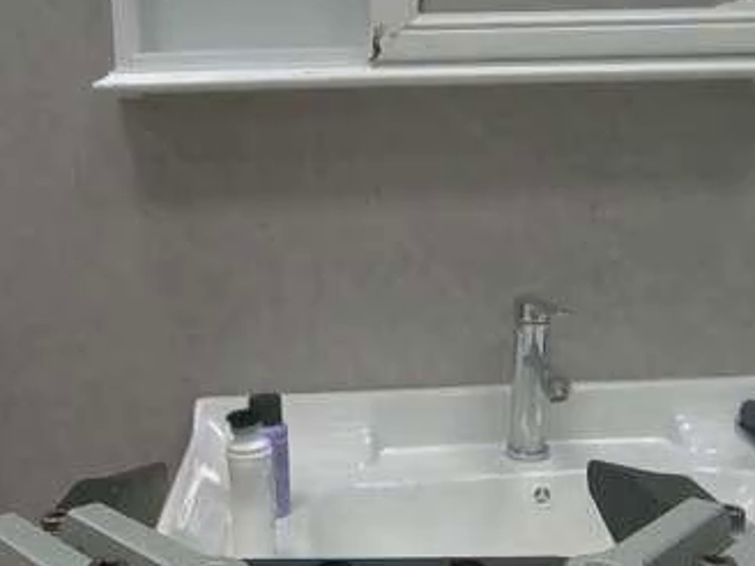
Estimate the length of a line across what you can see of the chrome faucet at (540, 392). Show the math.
Actual span ≈ 18.6 cm
Opposite edges: (536, 458), (546, 301)
Span in pixels = √((546 − 536)² + (458 − 301)²) = 157 px
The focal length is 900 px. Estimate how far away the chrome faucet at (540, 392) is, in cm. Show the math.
Depth = focal length × actual span ÷ span in pixels = 900 × 18.6 ÷ 157 = 106.6 cm
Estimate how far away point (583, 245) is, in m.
1.075
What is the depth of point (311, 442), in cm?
104.8
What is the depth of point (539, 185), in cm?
106.2
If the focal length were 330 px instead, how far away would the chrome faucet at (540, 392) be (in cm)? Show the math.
Depth = focal length × actual span ÷ span in pixels = 330 × 18.6 ÷ 157 = 39.1 cm
